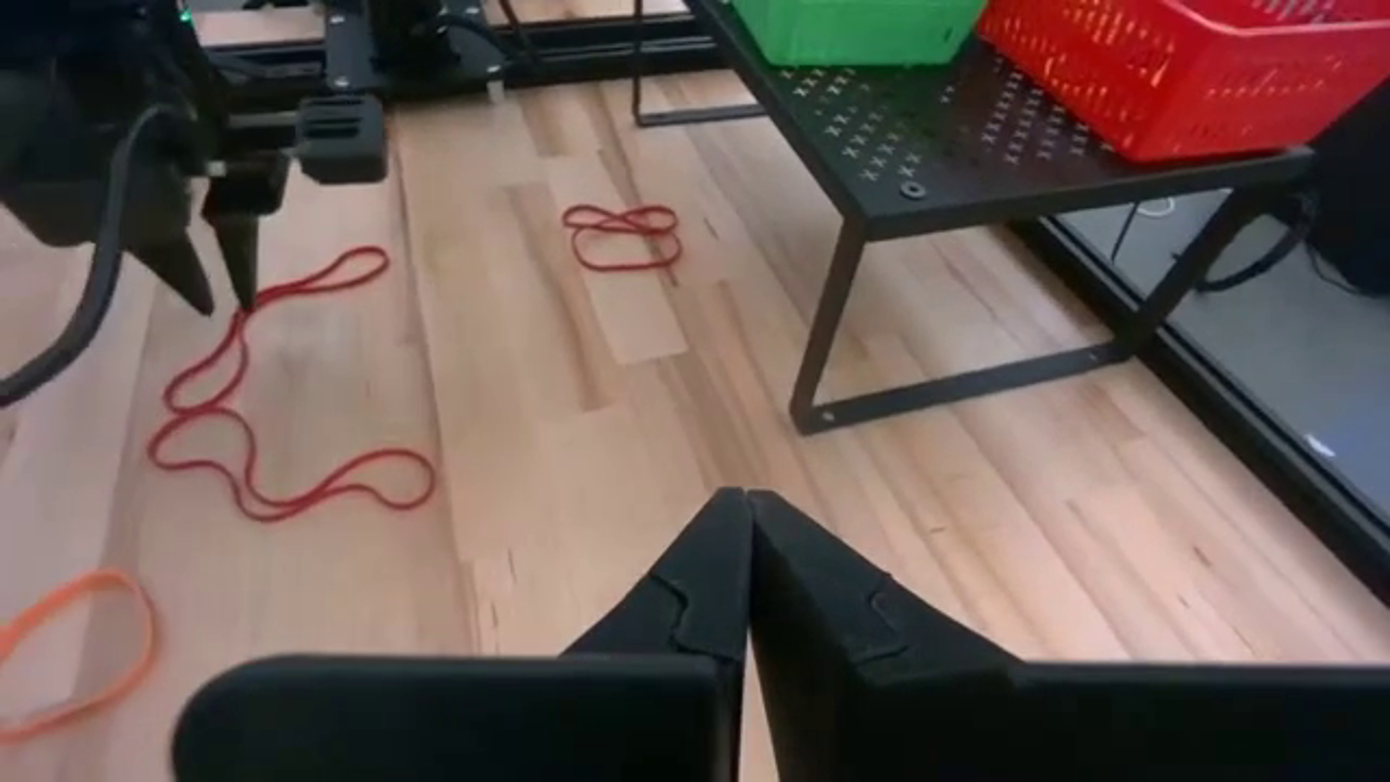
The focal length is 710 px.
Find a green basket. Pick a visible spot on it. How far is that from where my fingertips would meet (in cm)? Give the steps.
Where the fingertips would meet: pixel (757, 515), depth ≈ 10.9 cm
Green basket: pixel (861, 35), depth ≈ 30.2 cm
Ahead = object depth - fingertip depth = 30.2 - 10.9 = 19.3 cm
Right of the fingertips ≈ 6.4 cm
Down from the fingertips ≈ -17.3 cm
Total distance = √(ahead² + right² + down²) = √(19.3² + 6.4² + (-17.3)²) = 26.7 cm
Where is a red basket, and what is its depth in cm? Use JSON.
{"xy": [1195, 77], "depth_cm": 24.0}
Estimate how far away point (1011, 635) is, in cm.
29.3
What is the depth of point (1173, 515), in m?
0.338
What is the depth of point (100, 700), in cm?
25.2
